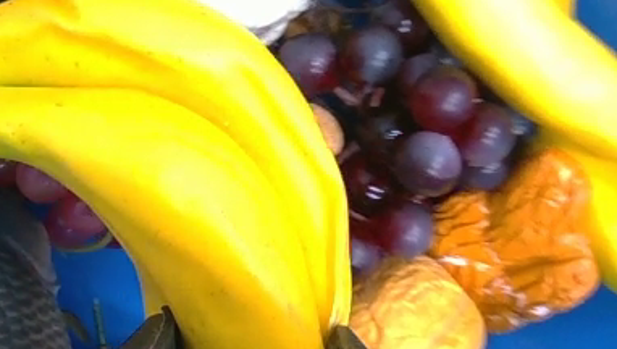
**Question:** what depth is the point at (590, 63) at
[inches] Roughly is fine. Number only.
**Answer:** 9

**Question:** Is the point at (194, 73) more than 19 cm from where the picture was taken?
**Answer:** No.

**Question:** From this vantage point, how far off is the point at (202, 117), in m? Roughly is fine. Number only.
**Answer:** 0.12

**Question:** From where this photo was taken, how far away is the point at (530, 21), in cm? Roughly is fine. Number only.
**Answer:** 22

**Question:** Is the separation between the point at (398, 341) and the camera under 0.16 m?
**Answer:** No.

